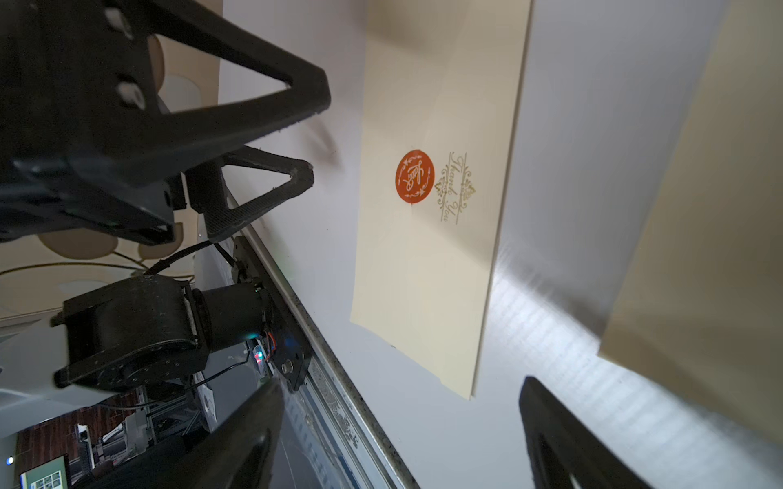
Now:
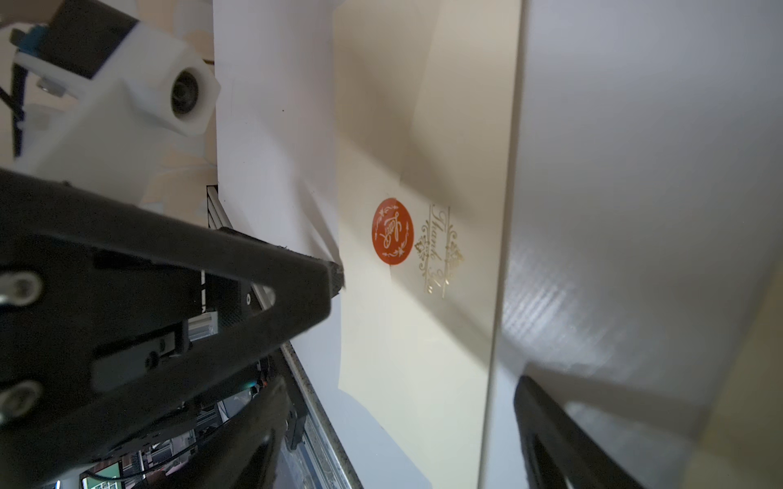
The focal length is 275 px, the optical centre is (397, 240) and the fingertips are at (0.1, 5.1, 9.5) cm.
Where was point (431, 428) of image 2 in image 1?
[438, 330]
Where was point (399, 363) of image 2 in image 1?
[413, 284]
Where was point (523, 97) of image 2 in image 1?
[525, 70]
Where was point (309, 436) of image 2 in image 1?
[313, 376]
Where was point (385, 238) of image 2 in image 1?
[407, 183]
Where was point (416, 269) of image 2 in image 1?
[434, 204]
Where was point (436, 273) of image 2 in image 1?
[452, 205]
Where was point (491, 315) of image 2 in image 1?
[494, 231]
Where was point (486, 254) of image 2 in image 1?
[493, 186]
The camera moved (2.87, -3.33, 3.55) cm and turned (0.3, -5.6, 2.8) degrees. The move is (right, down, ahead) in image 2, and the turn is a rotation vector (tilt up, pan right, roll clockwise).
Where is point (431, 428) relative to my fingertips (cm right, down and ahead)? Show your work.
Same point in image 1: (438, 330)
Lens distortion: small
Without the rotation = (438, 330) rotated by (-0.3, 5.6, -2.8) degrees = (471, 331)
Shift in y = 331 − 428 = -97 px
Pixels from centre = 331 − 240 = 91 px
Depth = (focal length × move down − pixels from centre × move ahead) / shift = (275 × (-3.33) − 91 × 3.55) / (-97) = (-915.75 − 323.05) / (-97) = -1238.8 / (-97) = 12.8 cm
Right of the camera ≈ 1.6 cm
Down from the camera ≈ 8.2 cm
Offset = (right, down, depth) − fingertips = (1.6, 8.2, 12.8) − (0.1, 5.1, 9.5) = (1.5, 3.1, 3.3) cm
Between the fingers? no
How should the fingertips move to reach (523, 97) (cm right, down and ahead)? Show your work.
Same point in image 1: (525, 70)
Lens distortion: small, but non-square pixels can throw off triangulation
Estimated depth ≈ 8.3 cm
Right of the camera ≈ 3.8 cm
Down from the camera ≈ -4.0 cm
Offset = (right, down, depth) − fingertips = (3.8, -4.0, 8.3) − (0.1, 5.1, 9.5) = (3.7, -9.1, -1.2) cm
Between the fingers? no
